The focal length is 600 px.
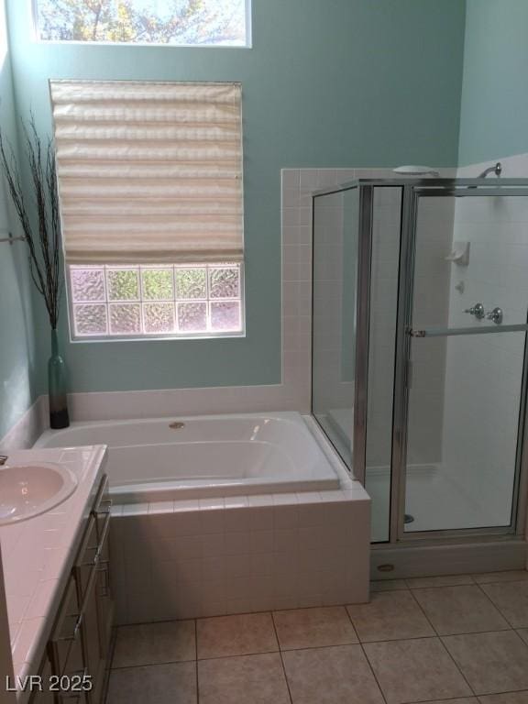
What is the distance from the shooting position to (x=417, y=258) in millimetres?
2729

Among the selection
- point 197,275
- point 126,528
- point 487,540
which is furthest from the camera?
point 197,275

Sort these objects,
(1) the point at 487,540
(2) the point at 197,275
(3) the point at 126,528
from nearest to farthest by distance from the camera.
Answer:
(3) the point at 126,528 < (1) the point at 487,540 < (2) the point at 197,275

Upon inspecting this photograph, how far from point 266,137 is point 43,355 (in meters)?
1.71

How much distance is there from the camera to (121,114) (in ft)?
10.2

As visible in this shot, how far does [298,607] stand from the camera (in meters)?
2.56

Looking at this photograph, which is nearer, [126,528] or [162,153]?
[126,528]

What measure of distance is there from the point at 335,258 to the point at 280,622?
171cm

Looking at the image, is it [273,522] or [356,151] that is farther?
[356,151]

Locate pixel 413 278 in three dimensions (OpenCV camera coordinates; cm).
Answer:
(67, -33, 266)

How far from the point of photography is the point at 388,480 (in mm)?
2793

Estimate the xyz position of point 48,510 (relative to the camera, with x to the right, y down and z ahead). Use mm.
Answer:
(-617, 452, 1702)

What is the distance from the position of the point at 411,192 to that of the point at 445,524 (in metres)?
1.58

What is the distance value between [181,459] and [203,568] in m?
0.94

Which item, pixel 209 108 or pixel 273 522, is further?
pixel 209 108

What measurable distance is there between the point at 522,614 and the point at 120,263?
8.40 feet

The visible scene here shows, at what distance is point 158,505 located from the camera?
2477 mm

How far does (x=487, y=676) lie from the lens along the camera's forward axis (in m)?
2.16

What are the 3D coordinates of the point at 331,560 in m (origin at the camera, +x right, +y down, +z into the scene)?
(0.29, 0.89, 2.55)

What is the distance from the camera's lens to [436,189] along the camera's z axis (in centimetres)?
257

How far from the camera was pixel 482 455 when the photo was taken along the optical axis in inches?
120

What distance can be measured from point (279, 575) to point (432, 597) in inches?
27.6

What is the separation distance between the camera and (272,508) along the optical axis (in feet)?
8.11
